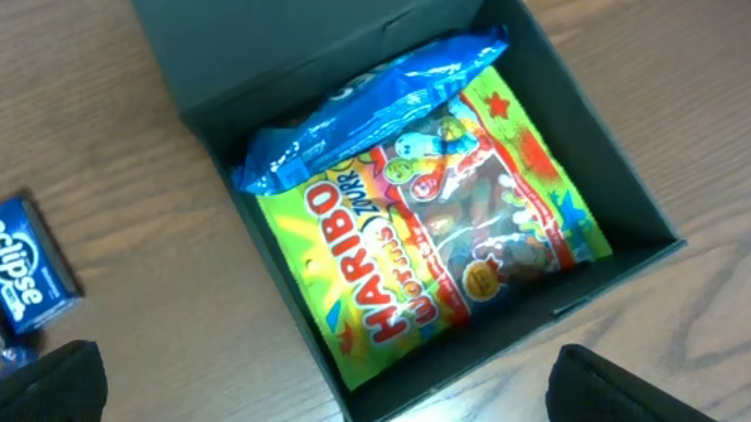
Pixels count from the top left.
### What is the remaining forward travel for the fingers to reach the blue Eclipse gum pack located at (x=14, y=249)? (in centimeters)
18.4 centimeters

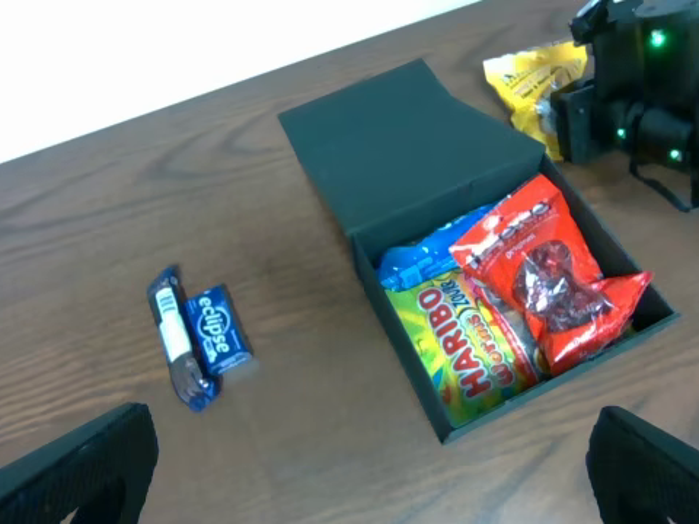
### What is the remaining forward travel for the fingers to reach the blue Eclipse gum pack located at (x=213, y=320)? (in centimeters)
30.2 centimeters

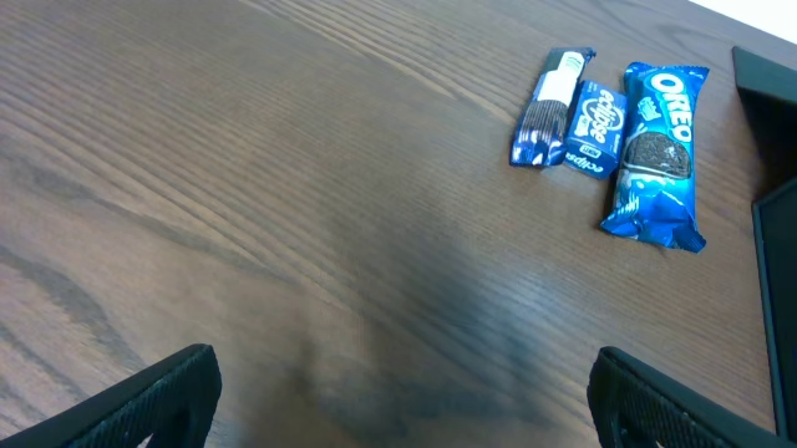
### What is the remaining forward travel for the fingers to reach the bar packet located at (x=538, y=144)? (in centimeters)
18.4 centimeters

